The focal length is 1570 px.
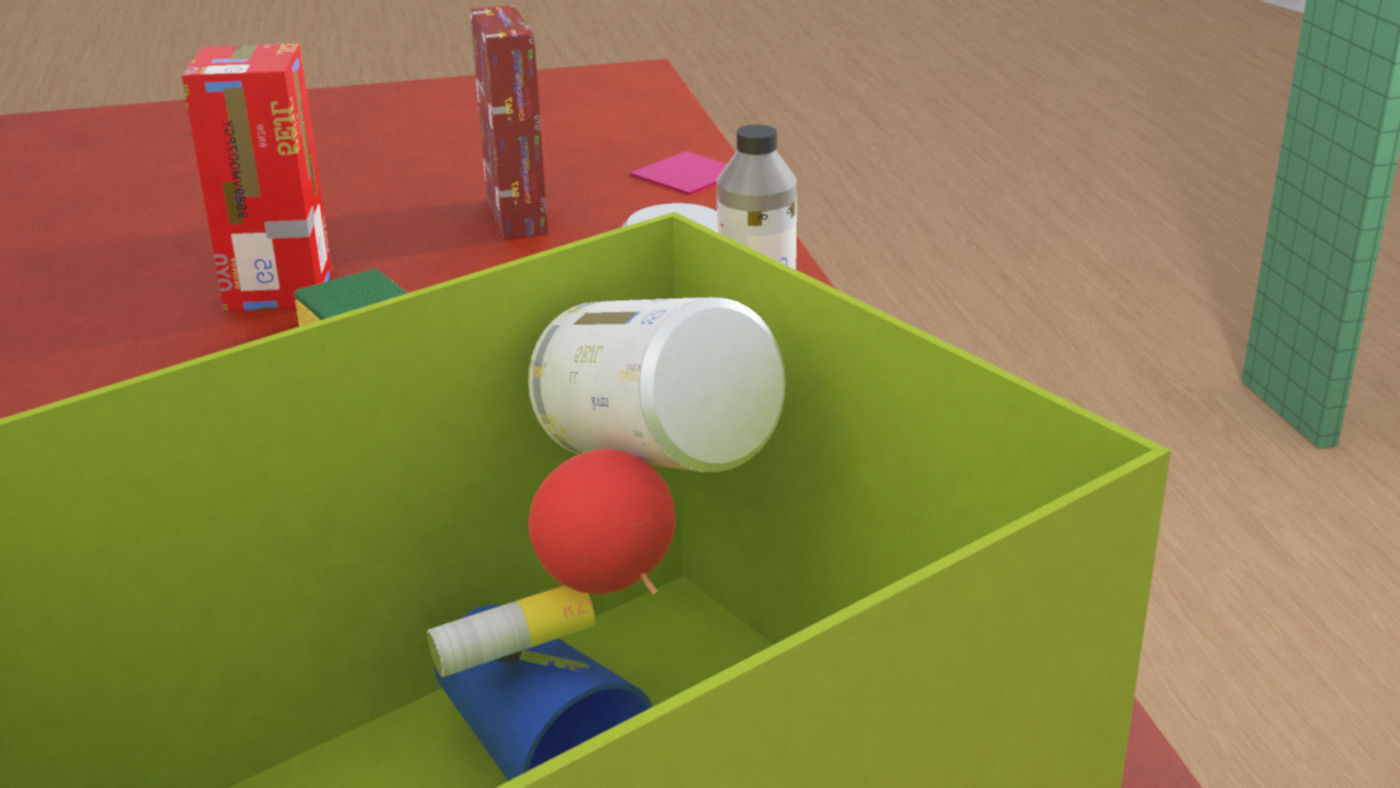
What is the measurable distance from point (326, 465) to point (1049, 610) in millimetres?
328

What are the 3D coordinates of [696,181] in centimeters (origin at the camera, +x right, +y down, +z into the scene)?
(-0.3, -19.1, 141.2)

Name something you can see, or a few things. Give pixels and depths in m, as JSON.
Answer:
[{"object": "box", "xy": [258, 173], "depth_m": 1.146}]

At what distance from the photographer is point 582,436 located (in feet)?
2.316

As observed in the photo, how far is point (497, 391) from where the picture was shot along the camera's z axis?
74.7 cm

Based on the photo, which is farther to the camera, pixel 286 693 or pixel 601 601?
pixel 601 601

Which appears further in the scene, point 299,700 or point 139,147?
point 139,147

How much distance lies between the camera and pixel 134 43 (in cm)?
441.9

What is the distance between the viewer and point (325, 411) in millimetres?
691

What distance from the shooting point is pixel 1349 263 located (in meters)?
2.243

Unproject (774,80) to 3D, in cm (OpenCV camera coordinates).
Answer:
(19.1, -80.5, 402.3)

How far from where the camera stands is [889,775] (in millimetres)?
535

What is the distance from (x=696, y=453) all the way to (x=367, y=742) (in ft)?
0.788

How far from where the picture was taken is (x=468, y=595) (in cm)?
78.4

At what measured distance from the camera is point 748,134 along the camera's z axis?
1.151 meters

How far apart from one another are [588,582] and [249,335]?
23.26 inches

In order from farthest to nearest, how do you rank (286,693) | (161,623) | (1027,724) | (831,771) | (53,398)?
(53,398) → (286,693) → (161,623) → (1027,724) → (831,771)

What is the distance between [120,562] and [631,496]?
0.216 metres
